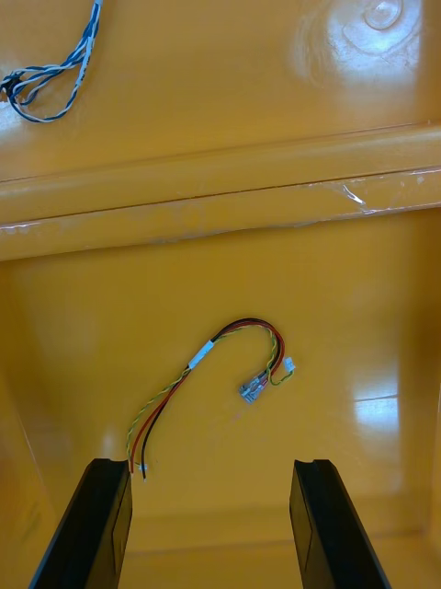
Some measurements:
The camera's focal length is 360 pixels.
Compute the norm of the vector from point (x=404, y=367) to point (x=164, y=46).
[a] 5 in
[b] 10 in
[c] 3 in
[b] 10 in
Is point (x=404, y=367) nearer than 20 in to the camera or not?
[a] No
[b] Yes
[b] Yes
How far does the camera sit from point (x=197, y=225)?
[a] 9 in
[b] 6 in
[b] 6 in
